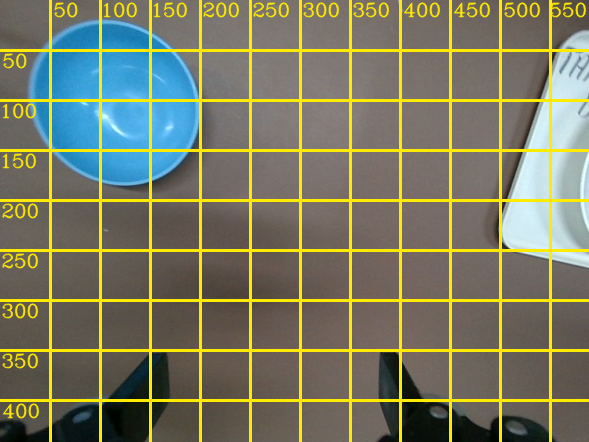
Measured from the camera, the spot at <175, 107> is thirty-four centimetres away.
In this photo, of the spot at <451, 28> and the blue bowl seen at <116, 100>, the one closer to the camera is the blue bowl seen at <116, 100>.
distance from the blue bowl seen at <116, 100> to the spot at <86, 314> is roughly twenty-three centimetres
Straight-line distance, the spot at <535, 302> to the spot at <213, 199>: forty-four centimetres.
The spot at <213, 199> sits thirty-eight centimetres from the camera.
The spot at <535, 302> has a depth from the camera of forty-eight centimetres.
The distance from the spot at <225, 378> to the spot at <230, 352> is three centimetres.
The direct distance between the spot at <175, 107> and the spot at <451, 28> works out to thirty-one centimetres.
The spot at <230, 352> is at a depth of forty-two centimetres.
